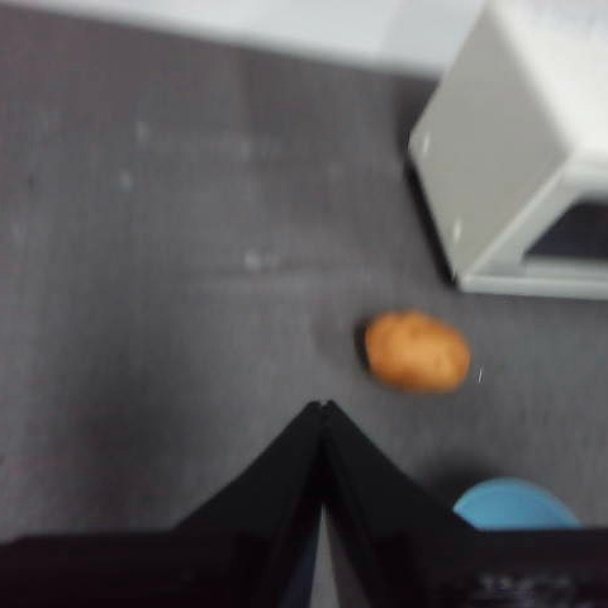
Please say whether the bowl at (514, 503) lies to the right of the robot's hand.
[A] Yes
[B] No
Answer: [A]
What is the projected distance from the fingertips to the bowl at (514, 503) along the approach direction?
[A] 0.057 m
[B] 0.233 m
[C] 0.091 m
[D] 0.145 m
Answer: [B]
